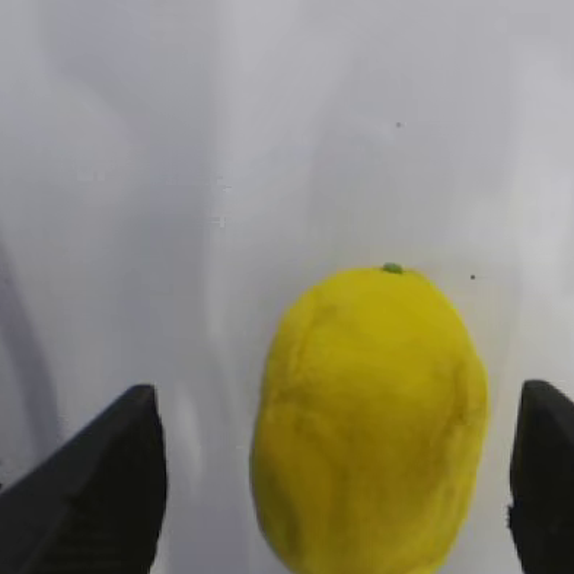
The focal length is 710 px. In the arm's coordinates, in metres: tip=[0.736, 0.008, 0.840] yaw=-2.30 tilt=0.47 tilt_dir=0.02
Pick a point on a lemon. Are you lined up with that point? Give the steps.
Lemon: pixel (367, 429)
Going straight down, the gripper lands at: (346, 418)
Offset right in the picture ≈ 0.004 m
Offset up in the picture ≈ -0.002 m
Picture right, in the arm's axes = (cos(yaw), sin(yaw)) = (cos(-2.30), sin(-2.30)) = (-0.666, -0.746)
Picture up, in the arm's axes = (-sin(yaw), cos(yaw)) = (0.746, -0.666)
Move = offset right × picture right + offset up × picture up = 0.004 × (-0.666, -0.746) + (-0.002) × (0.746, -0.666) = (-0.004, -0.002) m
Goal = tip + move = (0.736, 0.008) + (-0.004, -0.002) = (0.732, 0.006) m
Length of the move = √((-0.004)² + (-0.002)²) = 0.004 m
Lined up (within 0.02 m)? 0.004 < 0.02, so yes
